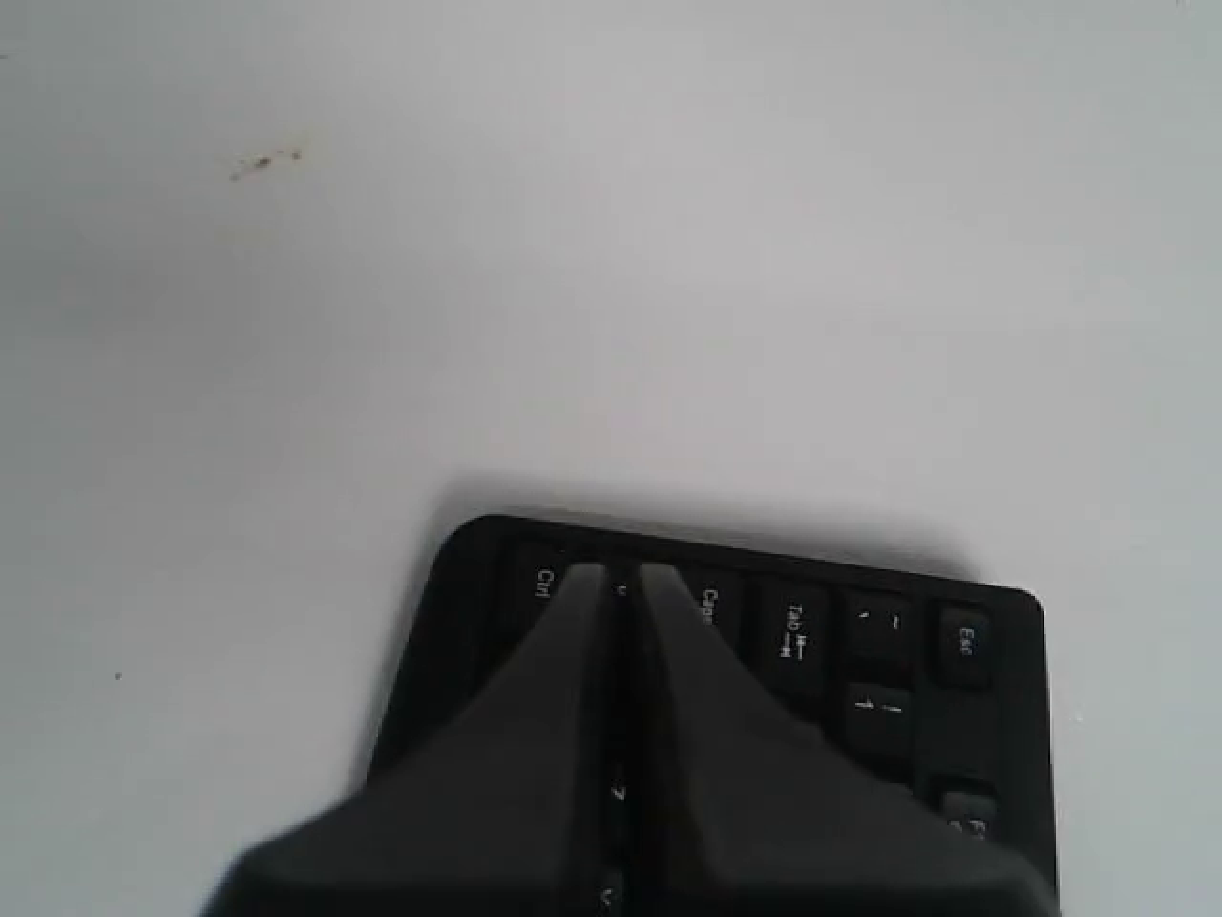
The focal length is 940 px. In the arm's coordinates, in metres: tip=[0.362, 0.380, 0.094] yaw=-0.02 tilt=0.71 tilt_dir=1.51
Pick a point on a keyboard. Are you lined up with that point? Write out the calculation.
Keyboard: pixel (919, 673)
Where the gripper would land, going straight down: (586, 722)
Error right in the picture ≈ 0.072 m
Error up in the picture ≈ 0.011 m
Picture right, in the arm's axes = (cos(yaw), sin(yaw)) = (cos(-0.02), sin(-0.02)) = (1.000, -0.020)
Picture up, in the arm's axes = (-sin(yaw), cos(yaw)) = (0.020, 1.000)
Move = error right * picture right + error up * picture up = 0.072 * (1.000, -0.020) + 0.011 * (0.020, 1.000) = (0.072, 0.010) m
Goal = tip + move = (0.362, 0.380) + (0.072, 0.010) = (0.434, 0.390) m
Length of the move = sqrt(0.072^2 + 0.010^2) = 0.073 m
Lined up (within 0.02 m)? 0.073 >= 0.02, so no
